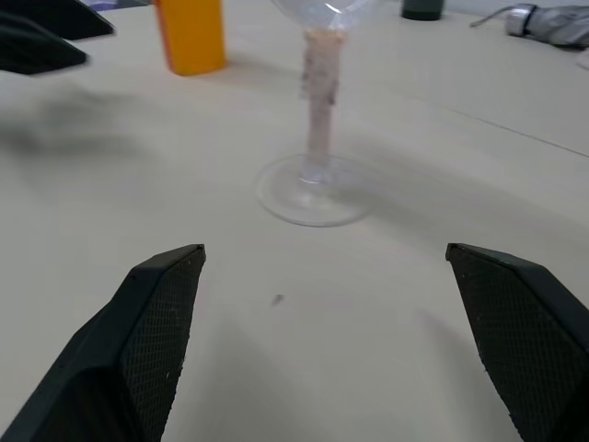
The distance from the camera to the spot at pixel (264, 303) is 5.8 inches.
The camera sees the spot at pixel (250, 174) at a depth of 8.9 inches.
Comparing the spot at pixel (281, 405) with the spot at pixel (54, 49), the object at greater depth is the spot at pixel (54, 49).
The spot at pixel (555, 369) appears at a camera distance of 2.4 inches.
